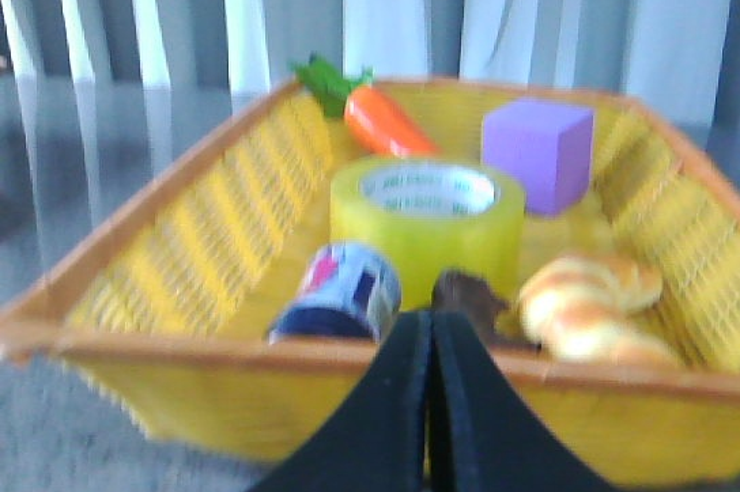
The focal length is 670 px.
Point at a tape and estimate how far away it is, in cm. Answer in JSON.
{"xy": [427, 220], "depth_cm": 35.0}
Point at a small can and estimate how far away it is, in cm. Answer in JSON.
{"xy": [348, 295], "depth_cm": 27.1}
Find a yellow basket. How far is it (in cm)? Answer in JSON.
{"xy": [161, 307], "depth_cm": 28.6}
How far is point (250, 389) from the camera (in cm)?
22.6
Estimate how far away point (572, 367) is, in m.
0.21
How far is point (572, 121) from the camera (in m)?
0.46
